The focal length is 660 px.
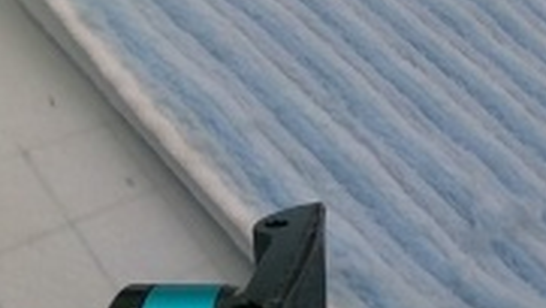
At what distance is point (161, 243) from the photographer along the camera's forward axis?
14.9 centimetres

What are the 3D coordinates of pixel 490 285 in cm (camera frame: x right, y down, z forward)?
(5.0, 3.0, 14.3)

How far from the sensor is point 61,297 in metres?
0.137

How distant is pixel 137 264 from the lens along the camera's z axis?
0.144 m

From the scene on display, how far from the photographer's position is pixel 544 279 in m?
0.146

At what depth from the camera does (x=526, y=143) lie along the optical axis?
0.181 meters

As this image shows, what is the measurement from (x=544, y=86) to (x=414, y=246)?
0.288ft

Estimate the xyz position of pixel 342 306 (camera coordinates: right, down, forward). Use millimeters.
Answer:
(15, 33, 139)

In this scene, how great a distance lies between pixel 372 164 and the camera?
16.6 cm

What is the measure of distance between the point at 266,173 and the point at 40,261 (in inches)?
2.08

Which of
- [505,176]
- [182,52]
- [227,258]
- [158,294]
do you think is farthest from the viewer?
[182,52]

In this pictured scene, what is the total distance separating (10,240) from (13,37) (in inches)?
2.62

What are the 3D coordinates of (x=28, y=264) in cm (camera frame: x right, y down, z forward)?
(-4.9, 2.3, 14.2)

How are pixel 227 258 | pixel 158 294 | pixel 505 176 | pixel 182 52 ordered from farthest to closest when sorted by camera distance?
1. pixel 182 52
2. pixel 505 176
3. pixel 227 258
4. pixel 158 294

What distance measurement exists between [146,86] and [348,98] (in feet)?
0.177

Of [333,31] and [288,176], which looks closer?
[288,176]

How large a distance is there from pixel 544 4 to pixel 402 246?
5.44 inches

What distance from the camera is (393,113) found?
0.183m

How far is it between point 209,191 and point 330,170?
0.098 feet

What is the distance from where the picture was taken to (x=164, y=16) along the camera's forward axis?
20.6cm

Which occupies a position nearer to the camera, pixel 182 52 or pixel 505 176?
pixel 505 176

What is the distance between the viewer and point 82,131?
169 millimetres

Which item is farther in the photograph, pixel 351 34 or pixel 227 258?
pixel 351 34
